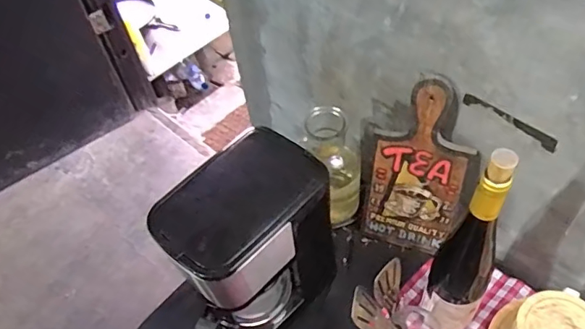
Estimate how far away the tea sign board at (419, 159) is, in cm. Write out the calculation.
Opposite edges: (425, 76), (425, 253)
Real size ~ 25.4 cm
Size in the image = 253 - 76 = 177 px
Focal length ~ 510 px
Depth = focal length * real size / size in the image = 510 * 25.4 / 177 = 73.2 cm
